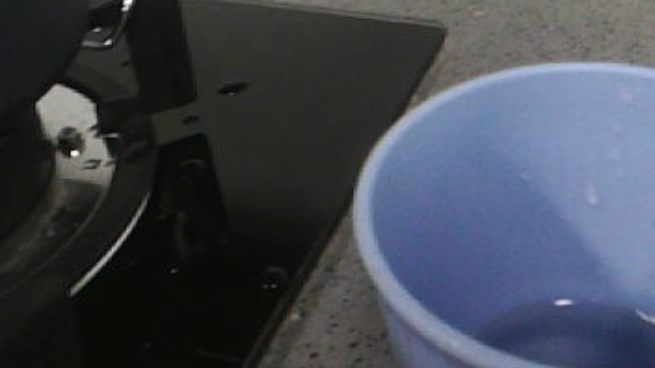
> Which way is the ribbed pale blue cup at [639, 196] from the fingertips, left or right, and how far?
4.3 cm to the right.
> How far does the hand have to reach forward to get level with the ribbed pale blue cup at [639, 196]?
7.3 cm.
